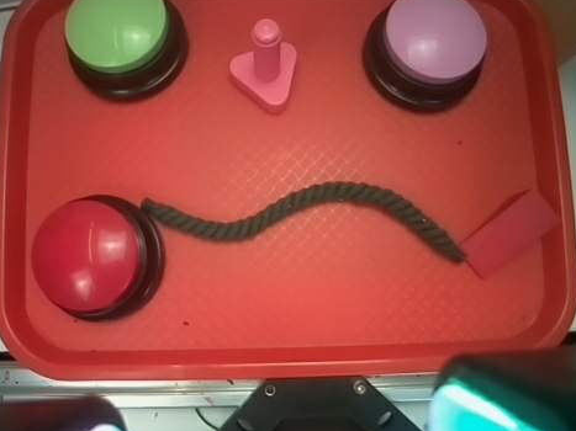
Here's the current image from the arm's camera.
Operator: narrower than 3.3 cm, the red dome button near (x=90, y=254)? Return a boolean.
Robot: False
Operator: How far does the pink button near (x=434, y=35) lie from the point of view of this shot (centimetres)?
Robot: About 26.6 cm
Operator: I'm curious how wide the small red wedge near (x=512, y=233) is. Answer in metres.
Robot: About 0.033 m
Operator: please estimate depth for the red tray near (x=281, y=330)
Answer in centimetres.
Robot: About 28.8 cm
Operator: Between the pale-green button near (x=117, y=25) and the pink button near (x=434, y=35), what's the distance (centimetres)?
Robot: About 21.4 cm
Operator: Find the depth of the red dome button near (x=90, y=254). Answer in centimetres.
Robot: About 25.3 cm
